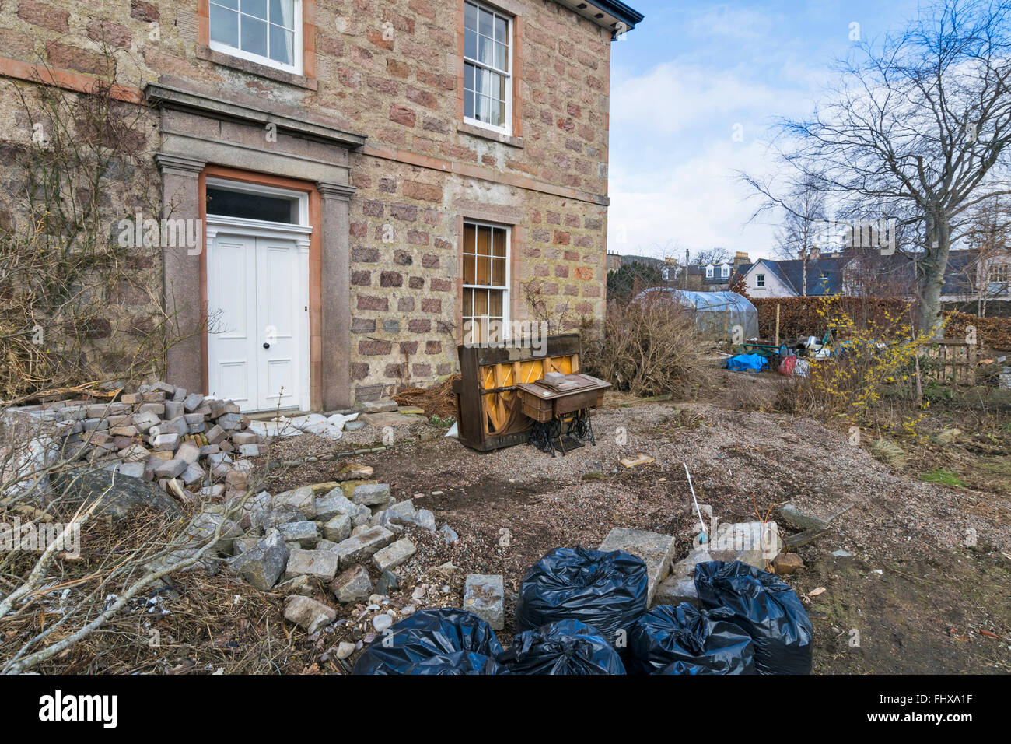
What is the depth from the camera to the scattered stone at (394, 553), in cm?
372.5
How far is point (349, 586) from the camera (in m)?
3.354
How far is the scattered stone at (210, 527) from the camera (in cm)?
359.8
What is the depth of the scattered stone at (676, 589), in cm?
344.1
